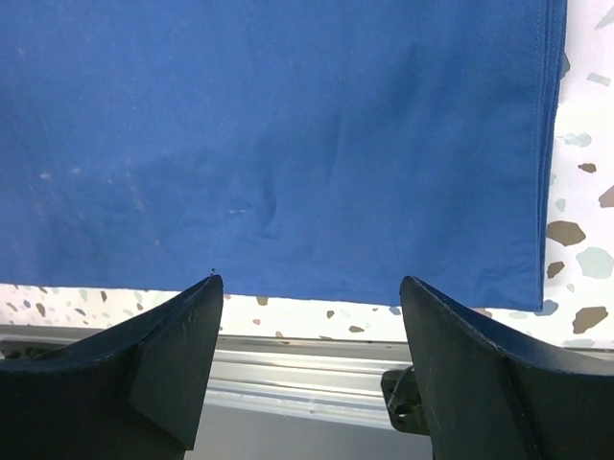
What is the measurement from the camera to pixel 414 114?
0.21m

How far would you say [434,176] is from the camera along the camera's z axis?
22.3 centimetres

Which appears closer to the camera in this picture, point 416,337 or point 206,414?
point 416,337

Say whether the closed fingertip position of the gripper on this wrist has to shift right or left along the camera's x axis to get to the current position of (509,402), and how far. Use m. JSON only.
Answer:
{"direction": "right", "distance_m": 0.036}

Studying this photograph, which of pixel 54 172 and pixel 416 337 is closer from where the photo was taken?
pixel 416 337

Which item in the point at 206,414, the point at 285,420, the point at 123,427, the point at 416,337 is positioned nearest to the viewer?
the point at 123,427

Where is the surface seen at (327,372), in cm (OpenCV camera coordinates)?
(1.2, 13.0, 35.8)

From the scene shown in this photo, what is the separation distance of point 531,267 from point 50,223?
42.8cm

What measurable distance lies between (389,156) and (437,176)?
0.03 metres

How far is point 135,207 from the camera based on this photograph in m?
0.32

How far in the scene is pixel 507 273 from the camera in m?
0.23

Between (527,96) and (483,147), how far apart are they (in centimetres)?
3.2

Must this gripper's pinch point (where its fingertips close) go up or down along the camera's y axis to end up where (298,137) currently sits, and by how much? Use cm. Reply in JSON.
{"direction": "up", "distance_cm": 8.1}

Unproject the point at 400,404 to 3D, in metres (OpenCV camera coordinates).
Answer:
(0.076, 0.150, 0.333)

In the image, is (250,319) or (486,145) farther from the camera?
(250,319)

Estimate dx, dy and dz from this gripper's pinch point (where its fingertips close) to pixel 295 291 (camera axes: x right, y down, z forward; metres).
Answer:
(-0.015, 0.028, 0.161)

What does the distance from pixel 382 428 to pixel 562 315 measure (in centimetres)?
20.6

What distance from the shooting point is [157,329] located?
89 millimetres

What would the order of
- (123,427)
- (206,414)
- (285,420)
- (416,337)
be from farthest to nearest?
1. (206,414)
2. (285,420)
3. (416,337)
4. (123,427)

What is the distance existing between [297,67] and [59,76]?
0.20m

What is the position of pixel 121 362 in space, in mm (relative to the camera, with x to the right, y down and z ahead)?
(-36, 24, 70)

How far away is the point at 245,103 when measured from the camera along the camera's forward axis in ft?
0.79

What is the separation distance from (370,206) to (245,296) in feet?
0.52

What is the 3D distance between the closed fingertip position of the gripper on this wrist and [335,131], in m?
0.12

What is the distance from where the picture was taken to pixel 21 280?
467 millimetres

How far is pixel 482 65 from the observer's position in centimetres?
18.6

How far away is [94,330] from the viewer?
476mm
